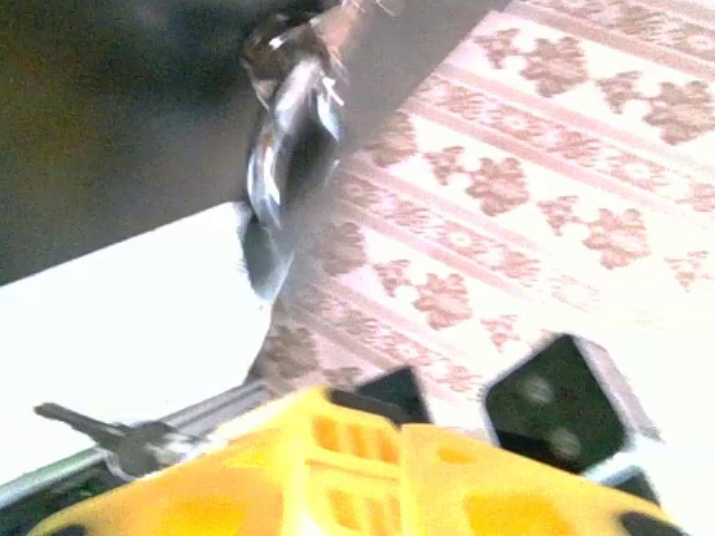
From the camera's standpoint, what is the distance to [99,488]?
46.9cm

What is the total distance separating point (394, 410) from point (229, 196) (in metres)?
0.312

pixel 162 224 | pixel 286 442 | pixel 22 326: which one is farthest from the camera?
pixel 162 224

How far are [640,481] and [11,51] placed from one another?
27.9cm

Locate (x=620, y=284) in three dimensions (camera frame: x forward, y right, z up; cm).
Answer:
(62.2, 26.8, -1.7)

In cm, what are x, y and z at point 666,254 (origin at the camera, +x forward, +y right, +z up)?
(60.7, 30.8, 1.4)

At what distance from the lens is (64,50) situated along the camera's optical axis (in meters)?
0.266

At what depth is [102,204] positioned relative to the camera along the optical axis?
0.343m

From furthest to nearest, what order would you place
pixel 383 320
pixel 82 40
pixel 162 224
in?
pixel 383 320
pixel 162 224
pixel 82 40

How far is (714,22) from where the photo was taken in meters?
0.588

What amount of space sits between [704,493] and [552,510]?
25.51 inches

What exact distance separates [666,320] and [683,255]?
6.7 centimetres

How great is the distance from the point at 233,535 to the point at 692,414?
2.107 ft

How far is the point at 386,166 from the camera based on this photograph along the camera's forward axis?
0.699 metres

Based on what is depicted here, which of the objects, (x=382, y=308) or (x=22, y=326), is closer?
(x=22, y=326)

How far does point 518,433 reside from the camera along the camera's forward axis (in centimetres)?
19.1

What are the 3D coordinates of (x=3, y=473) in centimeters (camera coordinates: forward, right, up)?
(38.0, -22.4, -13.0)

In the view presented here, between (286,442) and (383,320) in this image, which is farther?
(383,320)

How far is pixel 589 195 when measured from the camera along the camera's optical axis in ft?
2.063

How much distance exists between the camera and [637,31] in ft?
2.002

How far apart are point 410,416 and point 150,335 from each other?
308 mm

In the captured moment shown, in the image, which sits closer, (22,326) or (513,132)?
(22,326)

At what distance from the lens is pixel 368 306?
70.9cm
